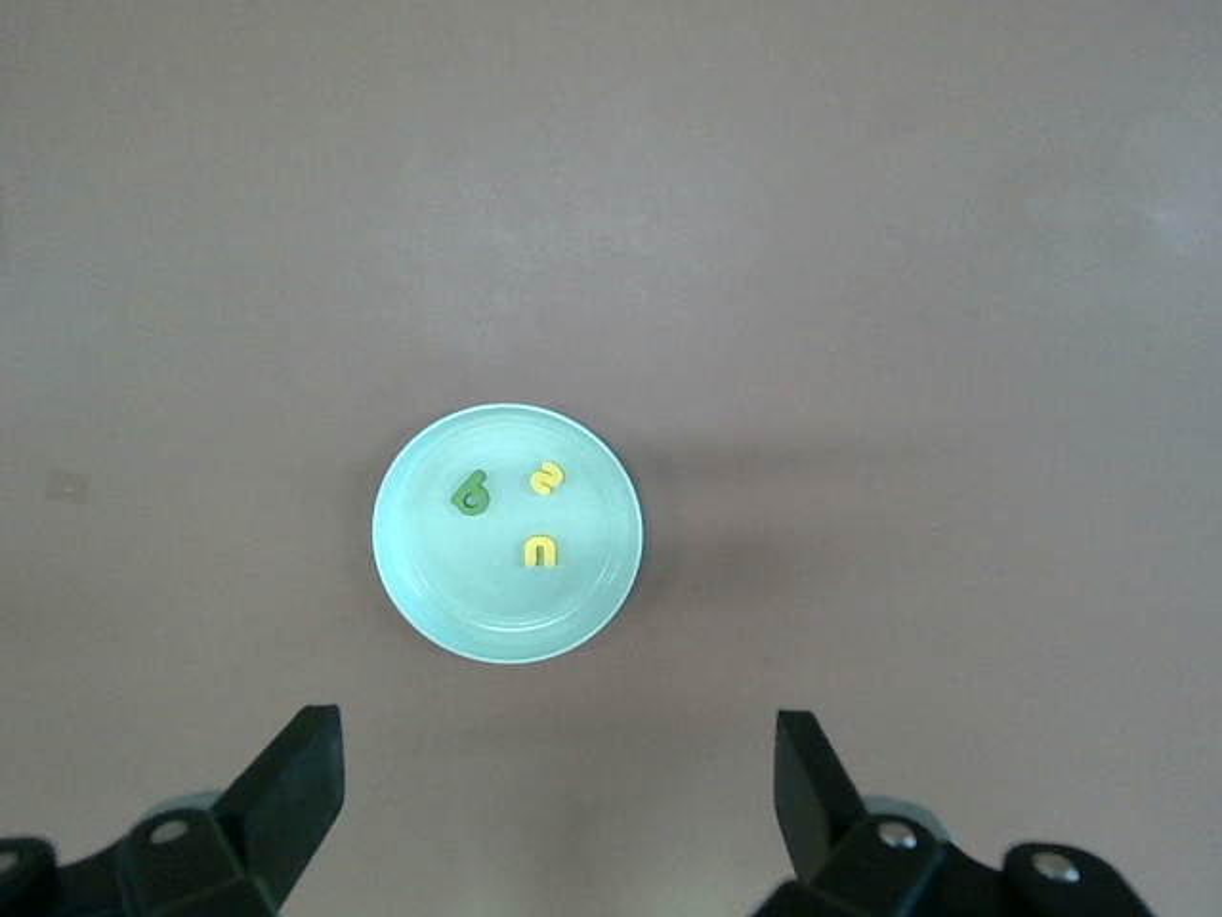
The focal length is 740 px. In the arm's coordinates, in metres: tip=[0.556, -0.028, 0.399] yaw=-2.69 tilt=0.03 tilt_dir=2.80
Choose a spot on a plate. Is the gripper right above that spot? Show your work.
Plate: at (480, 602)
Going straight down, the gripper lands at: (583, 467)
Error right in the image ≈ -0.083 m
Error up in the image ≈ -0.104 m
Image right, in the arm's axes = (cos(yaw), sin(yaw)) = (cos(-2.69), sin(-2.69)) = (-0.900, -0.436)
Image up, in the arm's axes = (-sin(yaw), cos(yaw)) = (0.436, -0.900)
Move = error right × image right + error up × image up = -0.083 × (-0.900, -0.436) + (-0.104) × (0.436, -0.900) = (0.029, 0.130) m
Goal = tip + move = (0.556, -0.028) + (0.029, 0.130) = (0.585, 0.102) m
Distance to move = √(0.029² + 0.130²) = 0.133 m
Lined up (within 0.02 m)? 0.133 ≥ 0.02, so no
